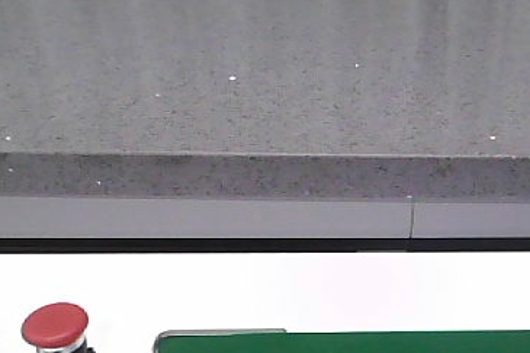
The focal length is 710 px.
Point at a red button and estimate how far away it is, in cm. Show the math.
Pixel: (55, 326)
Opposite edges: (23, 325), (86, 325)
Size in the image = 86 - 23 = 63 px
Real size ~ 3.6 cm
Depth = focal length * real size / size in the image = 710 * 3.6 / 63 = 40.6 cm
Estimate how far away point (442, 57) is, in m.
0.740
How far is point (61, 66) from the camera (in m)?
0.697
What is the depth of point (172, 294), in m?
0.574
